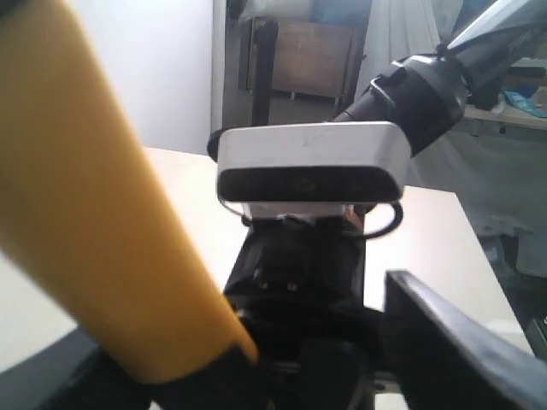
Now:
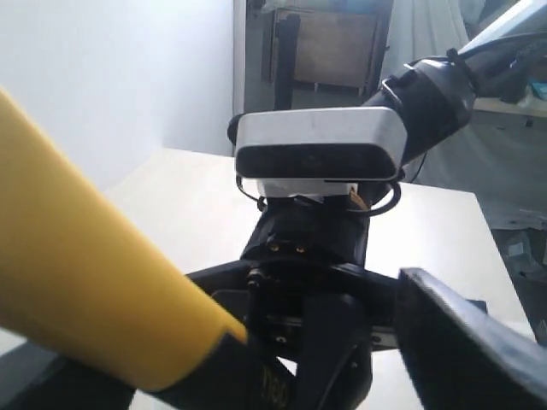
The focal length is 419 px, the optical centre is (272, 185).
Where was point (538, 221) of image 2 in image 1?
[510, 227]
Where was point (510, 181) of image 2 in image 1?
[484, 188]
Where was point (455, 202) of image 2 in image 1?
[438, 203]
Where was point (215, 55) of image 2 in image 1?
[193, 57]
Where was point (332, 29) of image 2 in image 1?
[308, 39]
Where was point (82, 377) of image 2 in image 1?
on the gripper
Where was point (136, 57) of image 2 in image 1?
[111, 53]
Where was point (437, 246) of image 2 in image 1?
[423, 246]
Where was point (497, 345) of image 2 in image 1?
on the gripper
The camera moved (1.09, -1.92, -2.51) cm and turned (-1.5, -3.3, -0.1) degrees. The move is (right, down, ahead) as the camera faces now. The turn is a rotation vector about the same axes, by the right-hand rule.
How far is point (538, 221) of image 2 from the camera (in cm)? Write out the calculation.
Same point in image 1: (510, 227)
Lens distortion: small
Corrected for the turn = (510, 227) rotated by (1.5, 3.3, 0.1) degrees = (542, 218)
Shift in x = 542 - 538 = 4 px, too small to triangulate
Depth by eye: about 214.5 cm
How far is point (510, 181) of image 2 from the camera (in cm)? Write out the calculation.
Same point in image 1: (484, 188)
Lens distortion: small
Corrected for the turn = (484, 188) rotated by (1.5, 3.3, 0.1) degrees = (515, 177)
Shift in x = 515 - 510 = 5 px, too small to triangulate
Depth by eye: about 214.1 cm
